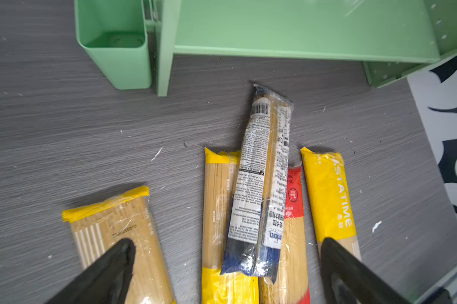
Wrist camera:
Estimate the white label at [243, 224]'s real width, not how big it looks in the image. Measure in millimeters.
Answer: About 37 millimeters.
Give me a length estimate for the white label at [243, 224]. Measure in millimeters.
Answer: Approximately 205 millimeters.
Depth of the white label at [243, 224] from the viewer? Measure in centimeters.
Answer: Its depth is about 25.2 centimeters.
